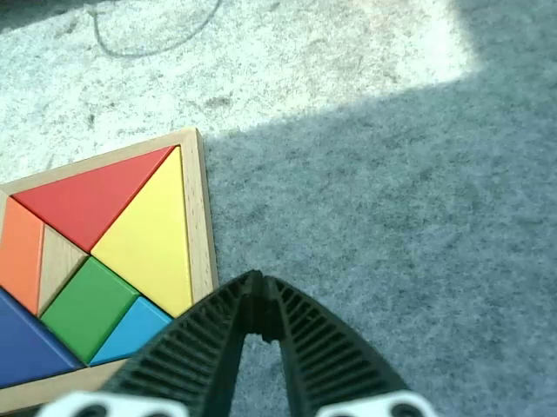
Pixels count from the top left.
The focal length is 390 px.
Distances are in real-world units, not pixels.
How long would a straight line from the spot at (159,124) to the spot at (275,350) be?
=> Around 14.2 cm.
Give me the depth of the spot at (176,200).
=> Around 18.9 cm.
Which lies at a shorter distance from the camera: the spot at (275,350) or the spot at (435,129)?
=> The spot at (275,350).
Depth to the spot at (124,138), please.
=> Around 22.6 cm.
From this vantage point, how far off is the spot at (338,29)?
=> Around 22.6 cm.
